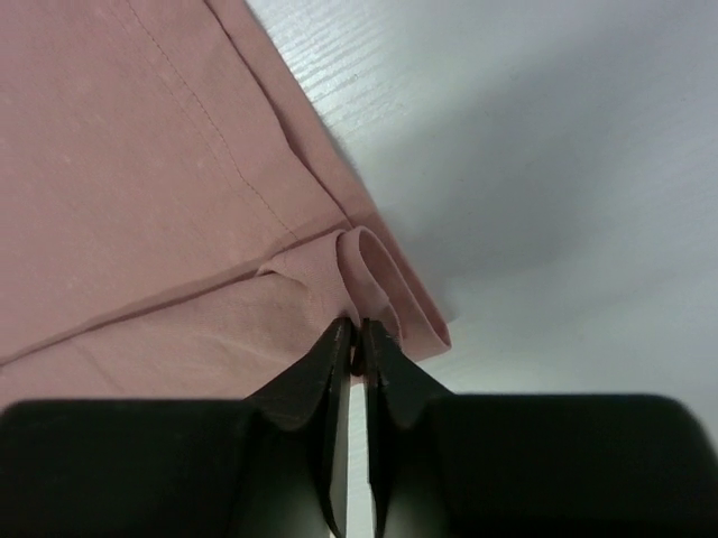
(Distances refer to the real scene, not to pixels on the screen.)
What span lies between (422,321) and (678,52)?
11.1 centimetres

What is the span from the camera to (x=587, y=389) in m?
0.177

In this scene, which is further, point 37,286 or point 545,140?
point 37,286

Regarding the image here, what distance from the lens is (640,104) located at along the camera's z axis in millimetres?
131

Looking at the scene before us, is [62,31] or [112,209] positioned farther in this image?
[112,209]

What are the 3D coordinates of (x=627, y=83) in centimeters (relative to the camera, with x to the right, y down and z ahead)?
(8.1, -5.4, 12.9)

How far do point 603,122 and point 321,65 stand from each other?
0.088 m

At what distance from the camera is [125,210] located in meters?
0.161

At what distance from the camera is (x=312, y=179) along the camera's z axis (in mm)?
149

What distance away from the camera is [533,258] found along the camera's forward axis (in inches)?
6.12

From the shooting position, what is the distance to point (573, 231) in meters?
0.150

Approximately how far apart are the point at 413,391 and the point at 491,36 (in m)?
0.105

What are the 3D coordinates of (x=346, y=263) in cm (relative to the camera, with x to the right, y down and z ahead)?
(-0.3, -0.1, 14.7)

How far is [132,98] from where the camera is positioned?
0.144m

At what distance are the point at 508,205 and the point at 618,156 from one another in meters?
0.036

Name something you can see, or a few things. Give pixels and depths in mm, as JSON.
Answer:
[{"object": "t-shirt", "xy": [146, 168], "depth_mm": 154}]

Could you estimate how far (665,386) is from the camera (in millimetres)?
173

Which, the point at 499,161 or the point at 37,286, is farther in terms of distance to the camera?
the point at 37,286
